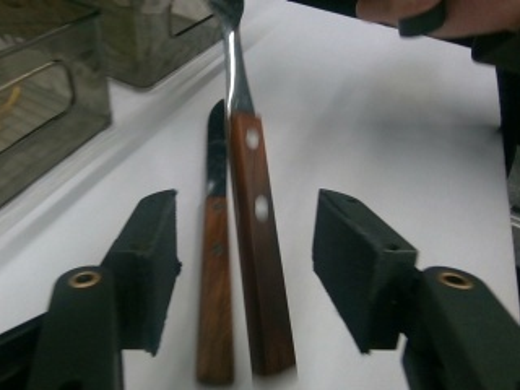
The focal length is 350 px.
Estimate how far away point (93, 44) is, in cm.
20.0
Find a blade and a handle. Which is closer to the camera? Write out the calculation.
Blade: at (215, 121), depth ≈ 25.5 cm
Handle: at (270, 337), depth ≈ 9.3 cm
Depths: 9.3 < 25.5
Closer to the camera: handle
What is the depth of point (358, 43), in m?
0.392
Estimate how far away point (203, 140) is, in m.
0.248
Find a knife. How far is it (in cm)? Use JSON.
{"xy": [215, 333], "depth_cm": 14.6}
